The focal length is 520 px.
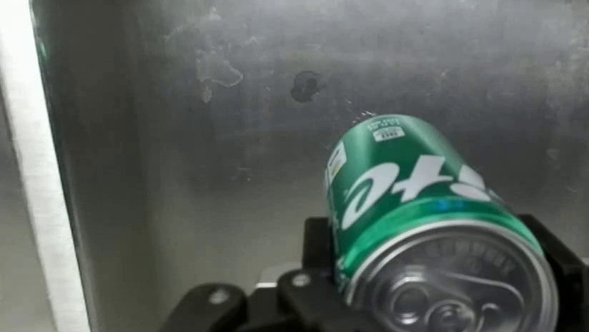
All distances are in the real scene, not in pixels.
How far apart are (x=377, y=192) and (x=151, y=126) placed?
0.968ft

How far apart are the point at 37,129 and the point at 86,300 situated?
0.105 metres

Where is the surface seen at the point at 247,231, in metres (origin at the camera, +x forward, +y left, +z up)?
(0.434, 0.038, -0.054)

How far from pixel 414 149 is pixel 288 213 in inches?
10.57

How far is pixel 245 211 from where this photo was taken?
1.403 ft

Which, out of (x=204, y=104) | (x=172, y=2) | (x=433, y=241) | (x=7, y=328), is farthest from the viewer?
(x=7, y=328)

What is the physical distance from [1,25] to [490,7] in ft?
0.966

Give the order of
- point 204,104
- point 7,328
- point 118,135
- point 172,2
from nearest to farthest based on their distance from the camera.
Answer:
point 118,135, point 172,2, point 204,104, point 7,328

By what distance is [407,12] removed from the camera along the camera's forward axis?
0.364 m

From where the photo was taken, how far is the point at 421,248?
0.128 meters

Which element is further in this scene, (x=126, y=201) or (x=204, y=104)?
(x=204, y=104)

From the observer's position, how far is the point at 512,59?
1.207 ft

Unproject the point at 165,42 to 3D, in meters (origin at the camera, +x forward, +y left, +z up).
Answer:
(0.383, 0.091, 0.088)

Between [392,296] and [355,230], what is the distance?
0.066 feet

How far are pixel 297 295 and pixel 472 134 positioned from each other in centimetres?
31.3

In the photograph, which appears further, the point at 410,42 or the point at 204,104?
the point at 204,104

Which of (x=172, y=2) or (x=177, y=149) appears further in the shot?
(x=177, y=149)

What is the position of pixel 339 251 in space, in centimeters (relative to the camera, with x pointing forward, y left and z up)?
(14.3, -1.2, -2.4)

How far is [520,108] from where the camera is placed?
37.9 centimetres

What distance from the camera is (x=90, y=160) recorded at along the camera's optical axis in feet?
1.034

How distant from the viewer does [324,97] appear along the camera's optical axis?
1.279 feet

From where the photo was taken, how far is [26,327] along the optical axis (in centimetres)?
48.6

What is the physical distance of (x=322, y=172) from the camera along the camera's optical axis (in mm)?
410
